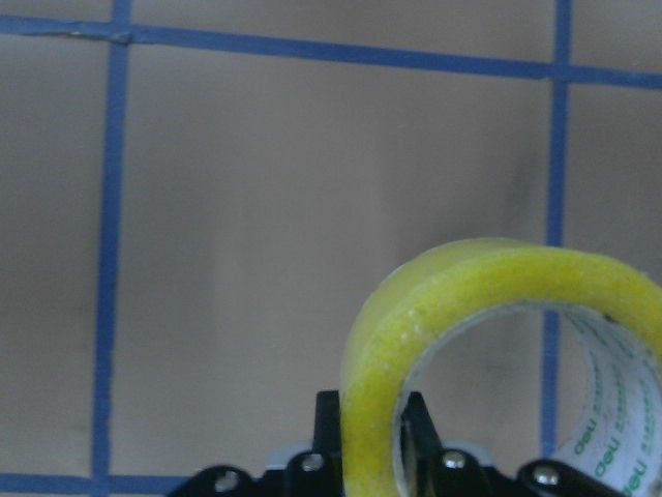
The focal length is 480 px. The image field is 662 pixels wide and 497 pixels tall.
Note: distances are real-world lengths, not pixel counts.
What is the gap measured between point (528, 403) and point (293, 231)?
164 mm

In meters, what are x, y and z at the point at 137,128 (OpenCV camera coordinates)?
(-0.103, -0.064, 0.253)

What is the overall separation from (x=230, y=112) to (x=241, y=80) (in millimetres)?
18

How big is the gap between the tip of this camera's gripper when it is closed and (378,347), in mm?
39

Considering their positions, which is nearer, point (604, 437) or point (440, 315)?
point (440, 315)

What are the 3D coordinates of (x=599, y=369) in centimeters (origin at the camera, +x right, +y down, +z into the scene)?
(9.6, 4.3, 17.3)

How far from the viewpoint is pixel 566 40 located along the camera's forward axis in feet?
0.895

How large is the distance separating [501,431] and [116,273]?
228 millimetres

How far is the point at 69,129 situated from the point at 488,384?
26.5cm

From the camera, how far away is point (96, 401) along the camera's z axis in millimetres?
252

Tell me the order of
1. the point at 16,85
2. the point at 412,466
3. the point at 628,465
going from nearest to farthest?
the point at 412,466, the point at 628,465, the point at 16,85

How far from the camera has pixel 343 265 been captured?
0.862ft

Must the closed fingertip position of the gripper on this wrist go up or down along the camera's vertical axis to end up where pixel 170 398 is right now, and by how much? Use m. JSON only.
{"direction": "down", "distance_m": 0.021}

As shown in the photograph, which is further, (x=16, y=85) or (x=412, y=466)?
(x=16, y=85)

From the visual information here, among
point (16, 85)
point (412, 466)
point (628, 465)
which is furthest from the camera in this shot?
point (16, 85)

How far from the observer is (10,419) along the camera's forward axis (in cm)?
24.9

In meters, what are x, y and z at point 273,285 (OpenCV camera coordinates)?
(-0.032, 0.019, 0.260)

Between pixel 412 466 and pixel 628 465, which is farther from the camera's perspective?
pixel 628 465

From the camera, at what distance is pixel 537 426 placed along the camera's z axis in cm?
27.2

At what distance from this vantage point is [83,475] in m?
0.251

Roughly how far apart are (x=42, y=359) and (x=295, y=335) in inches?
5.19

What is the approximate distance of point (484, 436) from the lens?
0.269 metres

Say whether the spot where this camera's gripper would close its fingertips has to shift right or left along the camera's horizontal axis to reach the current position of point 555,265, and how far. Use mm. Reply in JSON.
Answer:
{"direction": "right", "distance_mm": 51}

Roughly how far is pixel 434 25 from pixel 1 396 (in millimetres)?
305

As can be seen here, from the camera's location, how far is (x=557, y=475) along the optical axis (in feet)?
0.340

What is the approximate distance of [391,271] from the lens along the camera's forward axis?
265 millimetres

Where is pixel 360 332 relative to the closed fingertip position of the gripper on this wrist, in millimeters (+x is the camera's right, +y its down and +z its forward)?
(-2, -28, 11)
